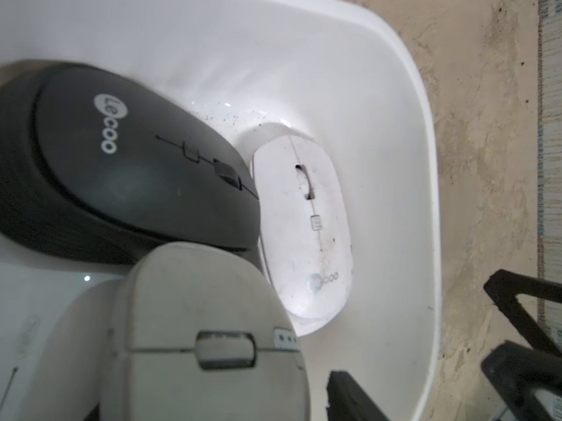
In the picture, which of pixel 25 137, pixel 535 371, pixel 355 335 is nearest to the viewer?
pixel 25 137

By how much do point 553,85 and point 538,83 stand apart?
6.3 centimetres

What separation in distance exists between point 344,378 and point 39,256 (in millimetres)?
95

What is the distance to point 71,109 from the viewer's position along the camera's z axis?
69mm

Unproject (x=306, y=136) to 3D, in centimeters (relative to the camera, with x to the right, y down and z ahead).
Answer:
(1.2, -3.6, 16.1)

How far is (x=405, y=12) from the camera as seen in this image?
0.773ft

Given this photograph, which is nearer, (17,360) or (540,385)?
(17,360)

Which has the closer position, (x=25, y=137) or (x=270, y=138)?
(x=25, y=137)

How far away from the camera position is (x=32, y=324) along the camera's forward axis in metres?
0.071

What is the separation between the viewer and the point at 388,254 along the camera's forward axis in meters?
0.157

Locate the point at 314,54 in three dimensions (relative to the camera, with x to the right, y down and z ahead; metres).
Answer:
(0.011, -0.055, 0.115)

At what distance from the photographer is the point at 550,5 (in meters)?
0.459

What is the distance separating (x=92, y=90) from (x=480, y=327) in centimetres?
40.4

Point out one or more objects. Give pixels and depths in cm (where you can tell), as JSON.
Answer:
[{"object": "flat white mouse", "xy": [306, 227], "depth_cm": 14.1}, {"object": "boxed black mouse", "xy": [104, 163], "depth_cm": 7.0}, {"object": "grey mouse", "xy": [205, 359]}]

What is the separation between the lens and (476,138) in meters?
0.321

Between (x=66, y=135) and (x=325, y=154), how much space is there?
123 mm

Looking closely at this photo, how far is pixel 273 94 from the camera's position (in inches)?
5.49

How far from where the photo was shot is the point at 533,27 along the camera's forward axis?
16.39 inches
